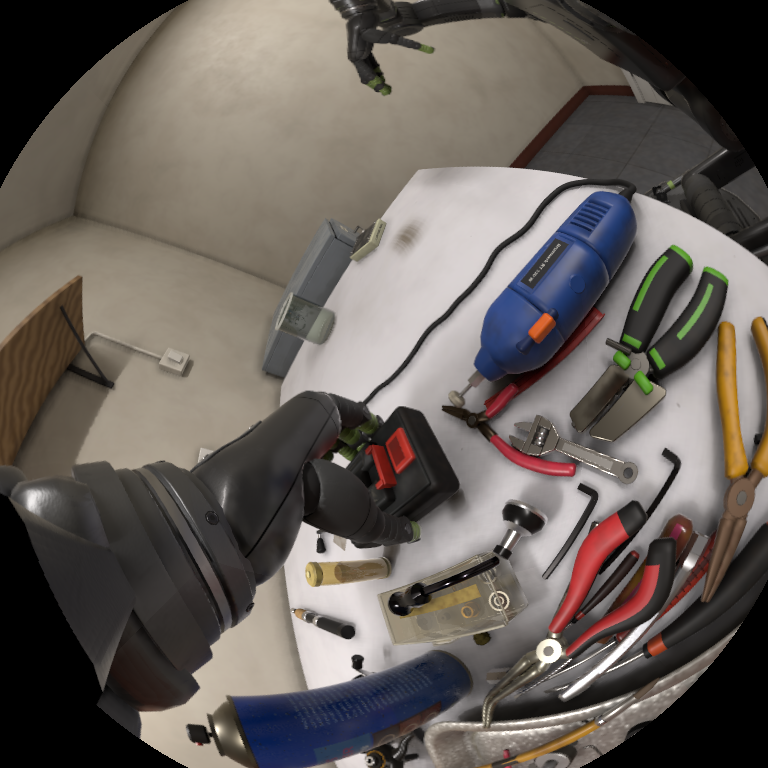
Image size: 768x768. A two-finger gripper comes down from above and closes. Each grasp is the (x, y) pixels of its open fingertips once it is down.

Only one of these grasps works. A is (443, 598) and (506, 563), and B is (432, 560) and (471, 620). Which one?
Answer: B

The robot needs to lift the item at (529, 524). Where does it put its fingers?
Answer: [[465, 543], [478, 621]]

